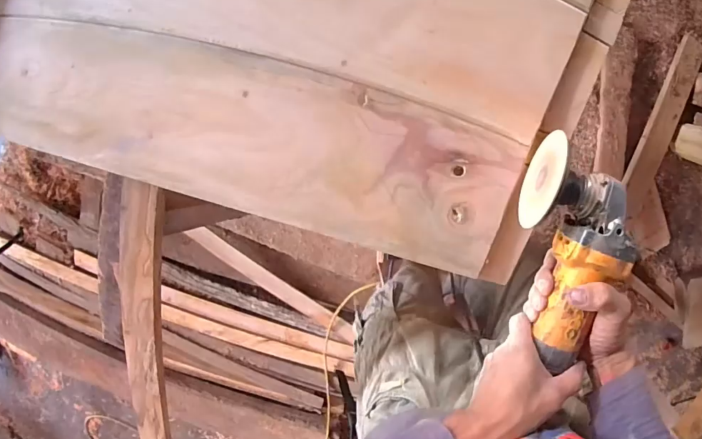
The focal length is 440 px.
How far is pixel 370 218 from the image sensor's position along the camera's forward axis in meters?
0.439

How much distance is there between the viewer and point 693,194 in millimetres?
1157

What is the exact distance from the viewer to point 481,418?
0.369 metres

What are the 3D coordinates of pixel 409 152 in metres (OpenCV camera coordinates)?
(0.055, -0.065, 0.416)

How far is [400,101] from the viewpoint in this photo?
402 millimetres

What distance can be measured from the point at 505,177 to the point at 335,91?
18.7 cm

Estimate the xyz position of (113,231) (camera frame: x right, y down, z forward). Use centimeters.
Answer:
(-32.2, 0.5, 52.3)

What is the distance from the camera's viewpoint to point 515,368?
36.9 centimetres

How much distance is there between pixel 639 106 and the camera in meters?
1.130

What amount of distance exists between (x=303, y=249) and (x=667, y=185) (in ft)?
3.811

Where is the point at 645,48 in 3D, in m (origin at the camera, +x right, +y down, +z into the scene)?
(0.843, -0.563, 1.044)

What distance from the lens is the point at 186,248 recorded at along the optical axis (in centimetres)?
126.4

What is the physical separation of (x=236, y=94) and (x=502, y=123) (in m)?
0.260

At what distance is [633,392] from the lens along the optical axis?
0.346m

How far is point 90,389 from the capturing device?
1597 millimetres
